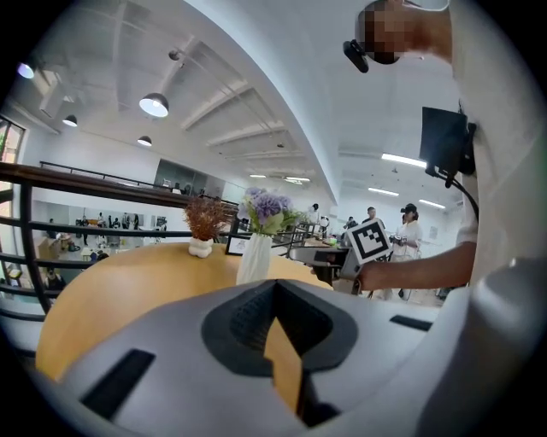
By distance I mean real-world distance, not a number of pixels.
- How long would a straight line from point (234, 107) to point (281, 109) be?
- 2.63 metres
- Looking at this photo, what's the depth of point (343, 284)?
- 0.22 metres
- Point to a vase.
- (254, 259)
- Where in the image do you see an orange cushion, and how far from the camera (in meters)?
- This image doesn't seem to have an orange cushion in it.
